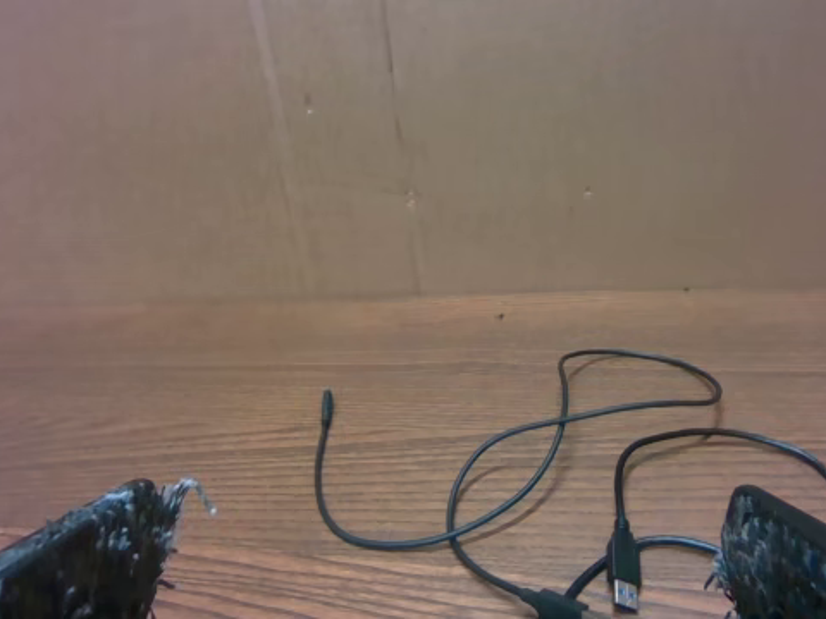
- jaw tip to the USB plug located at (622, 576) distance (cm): 22.9
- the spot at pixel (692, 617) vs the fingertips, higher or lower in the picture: lower
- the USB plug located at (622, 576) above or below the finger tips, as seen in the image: below
